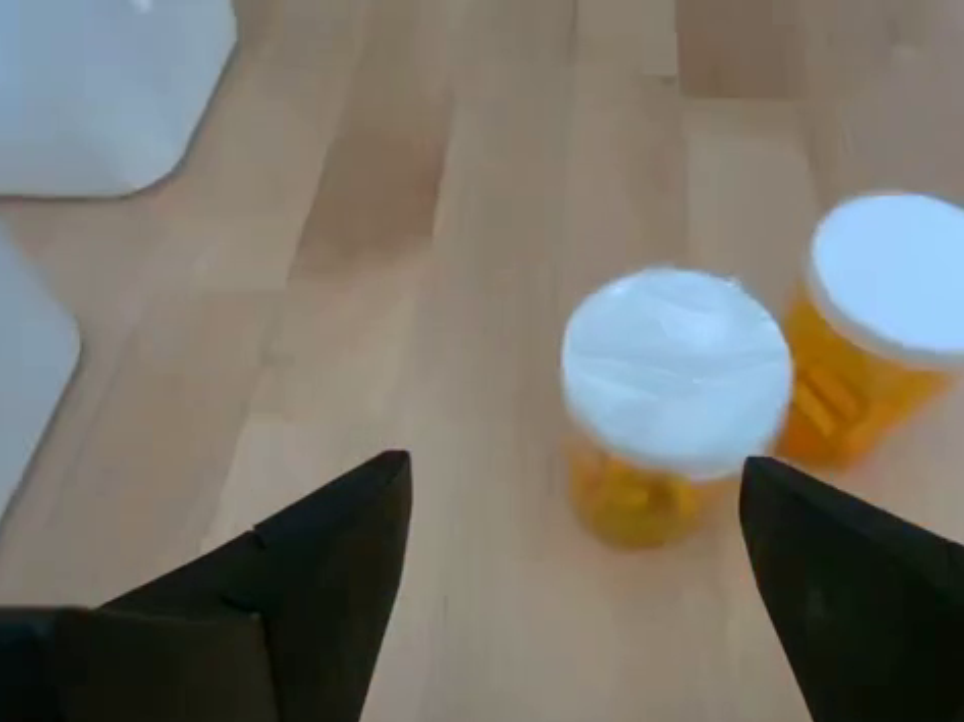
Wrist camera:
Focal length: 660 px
Q: If the white cap at 677,364 were spun around to face directly away from the yellow bottle at 916,302, which side of the picture would it be facing, right or left?
A) left
B) right
A: A
Q: In the camera view, does sliding the yellow bottle at 916,302 toward the white cap at 677,364 mean moving it left or right?
A) right
B) left
A: B
